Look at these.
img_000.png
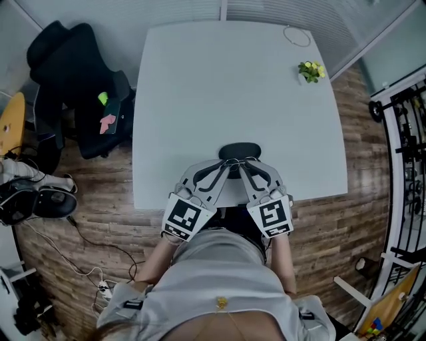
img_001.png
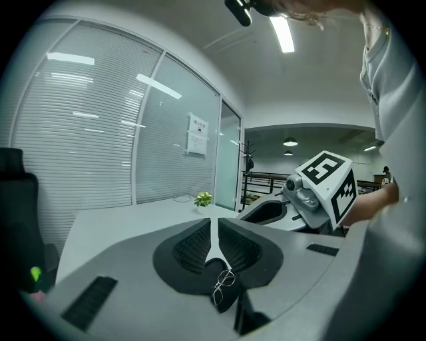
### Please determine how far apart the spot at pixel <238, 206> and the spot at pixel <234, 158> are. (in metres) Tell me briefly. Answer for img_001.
1.18 meters

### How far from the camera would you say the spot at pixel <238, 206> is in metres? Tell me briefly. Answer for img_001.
Around 2.33 meters.

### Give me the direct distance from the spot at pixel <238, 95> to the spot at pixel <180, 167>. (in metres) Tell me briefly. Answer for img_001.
Approximately 2.21 meters.

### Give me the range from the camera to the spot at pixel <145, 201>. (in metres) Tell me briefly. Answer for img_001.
It's roughly 0.76 meters from the lens.

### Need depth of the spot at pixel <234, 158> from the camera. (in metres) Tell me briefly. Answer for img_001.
Depth: 2.11 meters.

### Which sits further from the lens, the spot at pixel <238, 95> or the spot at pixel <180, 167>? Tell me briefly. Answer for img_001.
The spot at pixel <238, 95> is the more distant one.

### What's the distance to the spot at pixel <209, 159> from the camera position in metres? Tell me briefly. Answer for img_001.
Depth: 1.39 meters.

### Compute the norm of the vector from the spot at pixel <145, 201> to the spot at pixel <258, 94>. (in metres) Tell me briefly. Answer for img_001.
Roughly 3.15 meters.

